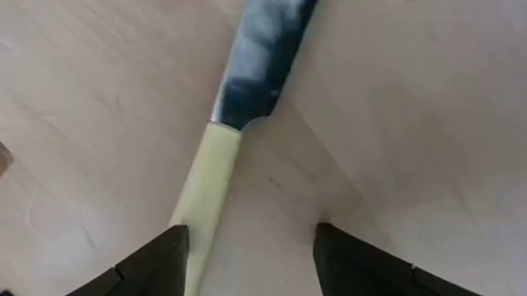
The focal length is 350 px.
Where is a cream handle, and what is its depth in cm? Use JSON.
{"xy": [200, 198], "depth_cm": 10.0}
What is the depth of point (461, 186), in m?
0.084
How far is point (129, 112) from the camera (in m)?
0.098
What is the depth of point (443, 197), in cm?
8.6
